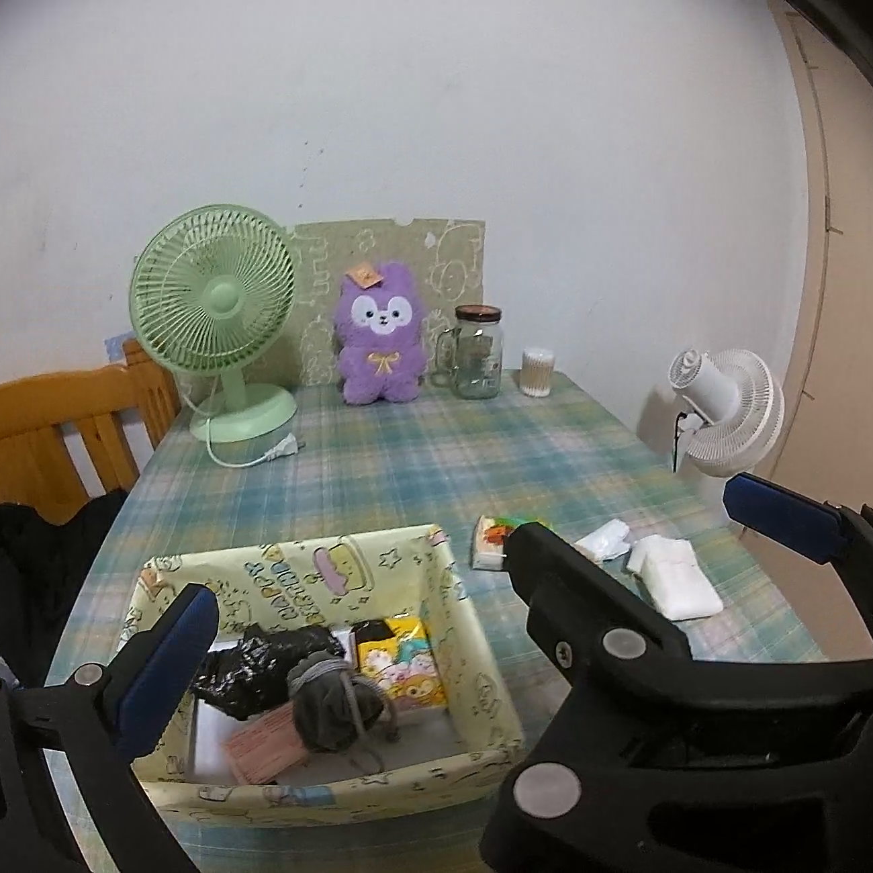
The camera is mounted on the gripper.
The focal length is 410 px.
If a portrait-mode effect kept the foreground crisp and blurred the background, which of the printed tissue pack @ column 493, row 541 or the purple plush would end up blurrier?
The purple plush
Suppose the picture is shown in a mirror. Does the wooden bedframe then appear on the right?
Yes
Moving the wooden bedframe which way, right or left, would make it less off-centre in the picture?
Right
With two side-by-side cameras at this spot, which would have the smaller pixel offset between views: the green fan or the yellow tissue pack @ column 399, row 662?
The green fan
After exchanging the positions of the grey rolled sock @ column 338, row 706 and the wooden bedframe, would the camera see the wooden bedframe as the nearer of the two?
Yes
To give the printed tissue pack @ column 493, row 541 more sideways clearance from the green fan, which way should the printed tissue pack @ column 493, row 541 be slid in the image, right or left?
Right
